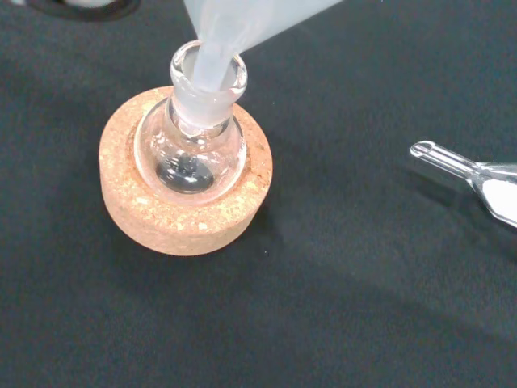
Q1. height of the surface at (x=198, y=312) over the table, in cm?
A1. 0.0 cm

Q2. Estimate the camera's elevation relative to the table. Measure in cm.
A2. 22.1 cm

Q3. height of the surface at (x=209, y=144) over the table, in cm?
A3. 4.9 cm

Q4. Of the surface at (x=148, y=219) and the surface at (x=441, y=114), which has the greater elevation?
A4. the surface at (x=148, y=219)

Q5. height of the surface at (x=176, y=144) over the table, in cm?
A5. 4.5 cm

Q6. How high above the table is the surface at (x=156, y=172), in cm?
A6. 3.1 cm

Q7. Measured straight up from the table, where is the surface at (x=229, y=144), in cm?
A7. 4.5 cm

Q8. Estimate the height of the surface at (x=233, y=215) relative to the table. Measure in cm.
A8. 2.8 cm

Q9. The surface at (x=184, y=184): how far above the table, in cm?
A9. 3.0 cm

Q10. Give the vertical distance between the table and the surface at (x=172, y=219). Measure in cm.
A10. 2.8 cm

